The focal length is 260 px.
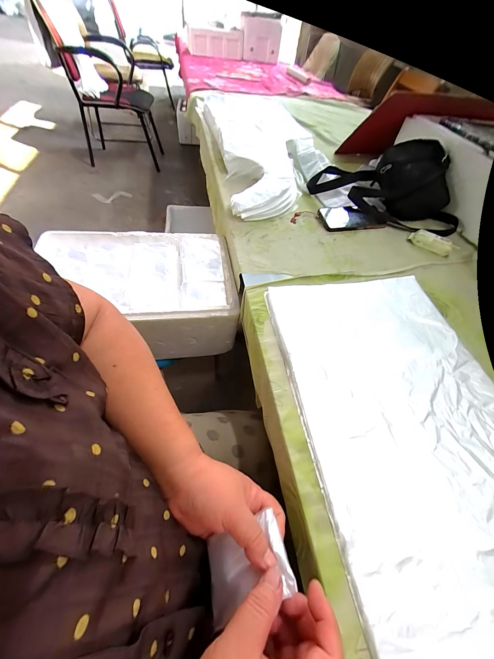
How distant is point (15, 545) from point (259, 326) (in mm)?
347

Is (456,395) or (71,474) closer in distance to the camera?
(71,474)

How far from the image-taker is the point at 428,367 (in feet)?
1.271

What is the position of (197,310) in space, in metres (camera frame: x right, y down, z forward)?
(-0.097, -0.036, 0.498)

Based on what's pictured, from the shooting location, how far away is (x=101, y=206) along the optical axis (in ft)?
5.887

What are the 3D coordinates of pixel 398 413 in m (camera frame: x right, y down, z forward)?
(0.202, 0.112, 0.341)

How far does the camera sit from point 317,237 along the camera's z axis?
1.924ft

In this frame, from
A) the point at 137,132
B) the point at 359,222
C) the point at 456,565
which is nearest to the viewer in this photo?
the point at 456,565

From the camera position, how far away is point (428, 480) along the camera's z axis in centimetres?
30.0

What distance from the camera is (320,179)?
2.371ft

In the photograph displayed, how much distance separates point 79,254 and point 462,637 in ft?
2.555

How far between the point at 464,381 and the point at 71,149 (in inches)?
108.38

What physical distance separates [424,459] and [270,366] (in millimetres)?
220

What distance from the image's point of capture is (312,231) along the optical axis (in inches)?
23.74

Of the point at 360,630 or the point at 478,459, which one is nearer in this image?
the point at 360,630

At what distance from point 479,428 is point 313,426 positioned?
0.226 meters

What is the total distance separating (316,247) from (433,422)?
0.386 metres

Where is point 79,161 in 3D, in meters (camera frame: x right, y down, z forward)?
(-1.291, -1.298, 1.975)

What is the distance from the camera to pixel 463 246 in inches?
23.50

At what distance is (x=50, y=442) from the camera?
15.1 centimetres

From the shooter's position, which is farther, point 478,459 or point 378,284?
point 378,284

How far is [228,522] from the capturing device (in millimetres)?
229

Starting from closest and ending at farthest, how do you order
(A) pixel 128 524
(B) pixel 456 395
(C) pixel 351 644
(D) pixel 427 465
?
1. (A) pixel 128 524
2. (C) pixel 351 644
3. (D) pixel 427 465
4. (B) pixel 456 395
